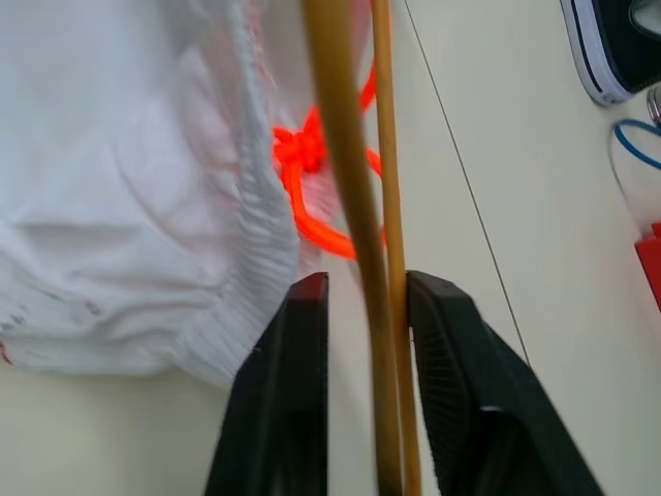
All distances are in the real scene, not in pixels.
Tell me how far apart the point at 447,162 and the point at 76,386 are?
216 millimetres

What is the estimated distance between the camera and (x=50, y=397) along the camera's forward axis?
0.129m

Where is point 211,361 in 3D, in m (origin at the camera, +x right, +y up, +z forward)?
(-0.033, -0.033, 0.118)

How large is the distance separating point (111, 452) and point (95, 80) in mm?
132

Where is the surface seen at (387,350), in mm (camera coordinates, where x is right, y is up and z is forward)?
(14, -23, 92)

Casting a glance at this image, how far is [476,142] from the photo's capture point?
0.270 m

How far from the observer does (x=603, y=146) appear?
1.235ft

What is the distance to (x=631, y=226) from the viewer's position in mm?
375

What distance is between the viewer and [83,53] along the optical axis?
15.1 centimetres

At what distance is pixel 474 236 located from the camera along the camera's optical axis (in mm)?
250

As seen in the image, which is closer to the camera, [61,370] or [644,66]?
[61,370]

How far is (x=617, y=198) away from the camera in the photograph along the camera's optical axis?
1.216ft

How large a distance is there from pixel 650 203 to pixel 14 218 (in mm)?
505

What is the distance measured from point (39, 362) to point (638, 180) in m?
0.495

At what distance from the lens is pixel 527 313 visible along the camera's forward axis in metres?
0.268

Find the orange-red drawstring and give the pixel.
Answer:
(294,187)

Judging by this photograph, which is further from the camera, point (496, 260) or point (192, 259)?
point (496, 260)

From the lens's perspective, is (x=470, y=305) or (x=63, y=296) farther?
(x=63, y=296)

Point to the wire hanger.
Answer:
[347,208]
